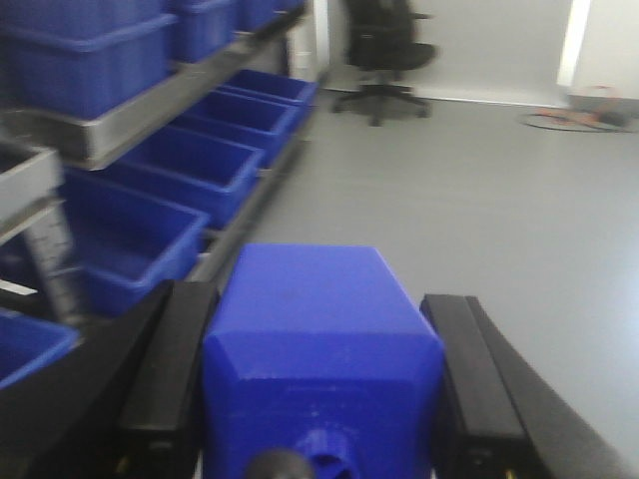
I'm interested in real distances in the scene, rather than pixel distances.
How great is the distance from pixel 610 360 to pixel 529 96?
228.6 cm

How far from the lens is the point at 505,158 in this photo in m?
2.587

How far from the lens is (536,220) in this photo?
205.6 cm

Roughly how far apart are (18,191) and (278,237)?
1197 mm

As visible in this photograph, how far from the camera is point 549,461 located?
0.222 ft

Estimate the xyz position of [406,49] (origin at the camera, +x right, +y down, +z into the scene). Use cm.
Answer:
(59.6, -100.8, 297.9)

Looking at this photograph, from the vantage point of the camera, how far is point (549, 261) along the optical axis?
179.9 cm

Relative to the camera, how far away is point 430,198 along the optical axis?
2243 mm

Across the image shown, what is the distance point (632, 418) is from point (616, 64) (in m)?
2.462

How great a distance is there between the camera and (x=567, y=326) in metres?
1.510

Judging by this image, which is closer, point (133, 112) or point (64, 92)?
point (64, 92)

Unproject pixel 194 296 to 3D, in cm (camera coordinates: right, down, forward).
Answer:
(-2.5, 1.8, 11.1)

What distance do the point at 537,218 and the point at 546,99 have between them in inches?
59.51

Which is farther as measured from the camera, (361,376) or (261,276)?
(261,276)

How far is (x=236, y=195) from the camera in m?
1.616

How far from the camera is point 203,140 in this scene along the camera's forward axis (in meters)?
1.815

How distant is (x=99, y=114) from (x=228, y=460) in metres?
1.007

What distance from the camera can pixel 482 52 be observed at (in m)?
3.208

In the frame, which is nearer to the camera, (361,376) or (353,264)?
(361,376)

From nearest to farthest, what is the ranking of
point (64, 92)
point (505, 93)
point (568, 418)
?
point (568, 418), point (64, 92), point (505, 93)

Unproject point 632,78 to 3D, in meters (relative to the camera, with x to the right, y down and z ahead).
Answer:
(1.935, -0.826, 2.956)

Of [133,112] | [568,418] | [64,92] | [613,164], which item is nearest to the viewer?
[568,418]

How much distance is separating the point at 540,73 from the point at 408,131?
0.985 metres
